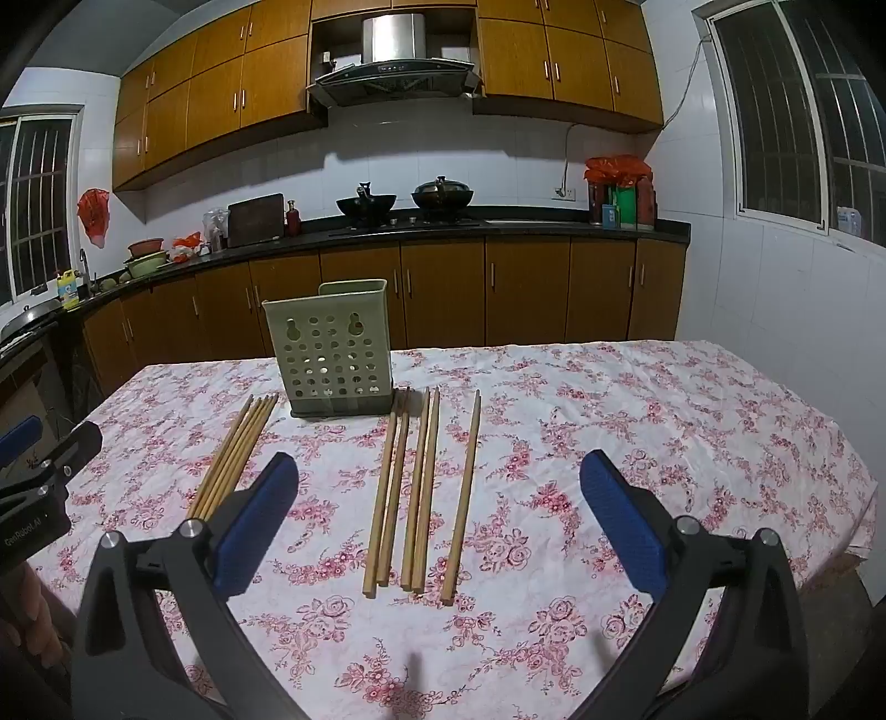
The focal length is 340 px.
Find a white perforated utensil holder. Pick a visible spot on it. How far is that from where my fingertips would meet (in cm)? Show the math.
Where the fingertips would meet: pixel (443, 455), depth: about 12.9 cm
White perforated utensil holder: pixel (330, 338), depth: about 35.3 cm
Forward = object depth - fingertip depth = 35.3 - 12.9 = 22.4 cm
Right of the fingertips: about -11.9 cm
Down from the fingertips: about -6.1 cm
Straight-line distance = sqrt(forward^2 + right^2 + down^2) = sqrt(22.4^2 + (-11.9)^2 + (-6.1)^2) = 26.1 cm
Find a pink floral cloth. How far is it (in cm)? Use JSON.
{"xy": [693, 426], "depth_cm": 32.5}
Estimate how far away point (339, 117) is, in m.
1.664
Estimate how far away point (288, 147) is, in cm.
171.7
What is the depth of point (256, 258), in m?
1.460
